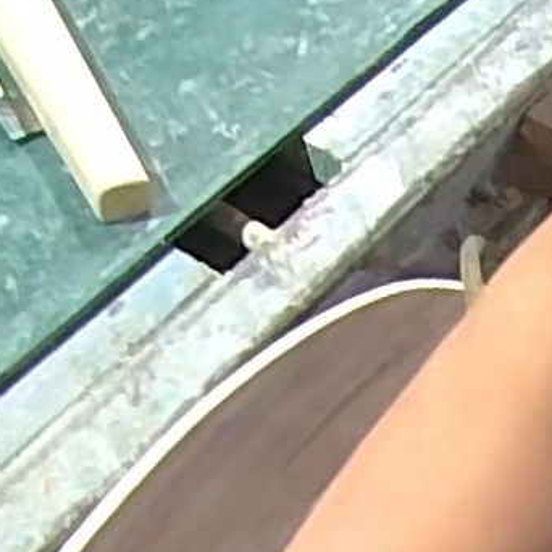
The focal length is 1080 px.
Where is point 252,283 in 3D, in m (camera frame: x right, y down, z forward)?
(-0.012, 0.004, 0.574)

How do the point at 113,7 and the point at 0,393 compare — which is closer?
the point at 0,393

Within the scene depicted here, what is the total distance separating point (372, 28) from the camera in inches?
27.57

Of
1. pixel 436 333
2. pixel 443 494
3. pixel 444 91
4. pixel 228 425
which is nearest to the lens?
pixel 443 494

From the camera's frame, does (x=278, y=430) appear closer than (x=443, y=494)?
No

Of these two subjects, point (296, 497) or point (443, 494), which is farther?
point (296, 497)

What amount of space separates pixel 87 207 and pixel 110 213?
0.55 inches

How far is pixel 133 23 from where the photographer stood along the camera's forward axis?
700 mm

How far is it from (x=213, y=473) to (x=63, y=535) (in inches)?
3.27

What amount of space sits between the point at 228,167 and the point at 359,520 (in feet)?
1.18

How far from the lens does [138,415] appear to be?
0.52m

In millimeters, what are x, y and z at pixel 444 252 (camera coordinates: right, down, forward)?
(128, -17, 826)

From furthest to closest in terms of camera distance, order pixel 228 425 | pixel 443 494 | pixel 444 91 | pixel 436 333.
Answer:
1. pixel 444 91
2. pixel 436 333
3. pixel 228 425
4. pixel 443 494

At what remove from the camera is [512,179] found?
834 millimetres

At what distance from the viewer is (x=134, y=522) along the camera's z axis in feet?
1.64

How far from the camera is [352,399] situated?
57.6cm

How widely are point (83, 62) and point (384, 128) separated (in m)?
0.18

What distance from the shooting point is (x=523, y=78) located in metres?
0.69

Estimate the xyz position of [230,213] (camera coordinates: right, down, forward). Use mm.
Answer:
(-26, -35, 627)

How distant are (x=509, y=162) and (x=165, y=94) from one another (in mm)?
295

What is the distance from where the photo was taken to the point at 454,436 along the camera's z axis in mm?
277

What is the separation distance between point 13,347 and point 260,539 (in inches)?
6.27

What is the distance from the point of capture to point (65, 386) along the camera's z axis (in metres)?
0.54
